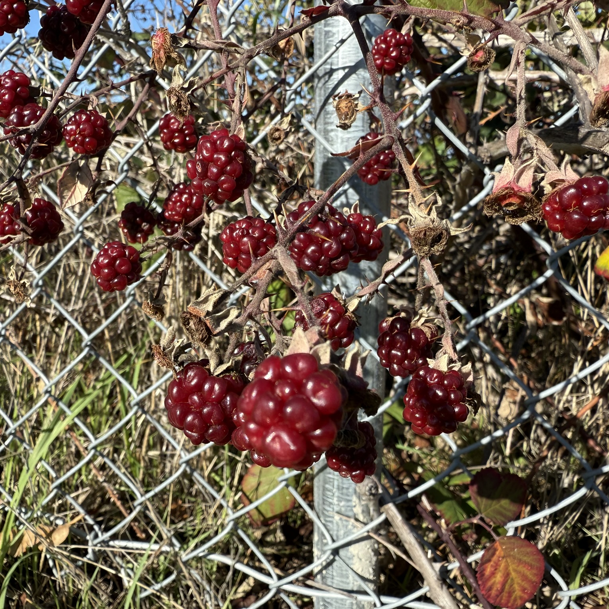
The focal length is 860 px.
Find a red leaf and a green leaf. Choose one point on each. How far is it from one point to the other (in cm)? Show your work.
Red leaf: pixel (498, 495), depth ≈ 31.8 cm
Green leaf: pixel (261, 489), depth ≈ 36.0 cm
Offset across the image ≈ 8.9 cm
Depth offset = 36.0 - 31.8 = 4.2 cm
Distance = √(offset across the image² + depth offset²) = √(8.9² + 4.2²) = 9.8 cm
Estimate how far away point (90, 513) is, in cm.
41.4
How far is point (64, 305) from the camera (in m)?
0.478
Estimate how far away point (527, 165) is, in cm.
22.6
